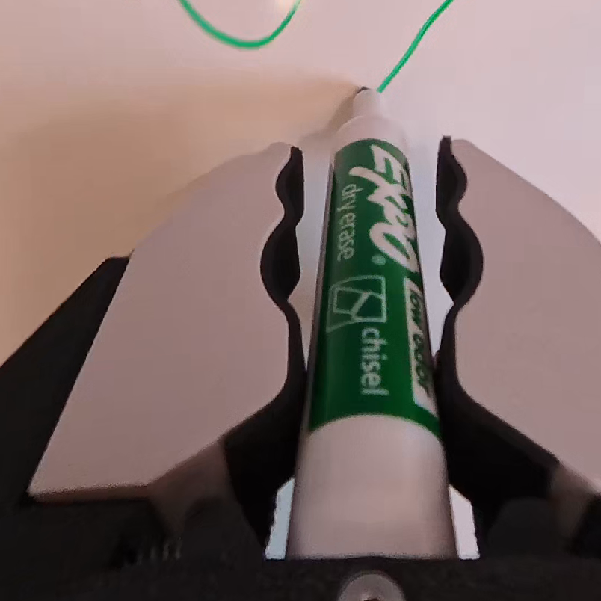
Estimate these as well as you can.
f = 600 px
How far from the camera would you say pixel (72, 425) is?
Answer: Close to 7.6 centimeters.
For this image, determine the depth of pixel (213, 478).
Answer: The camera is 7.2 centimeters from pixel (213, 478).
Please tell me the depth of pixel (552, 443) as seen from the camera.
Answer: Close to 6.8 centimeters.
Which would the camera see as farther away: pixel (480, 310) or pixel (243, 39)?
Answer: It's pixel (243, 39).
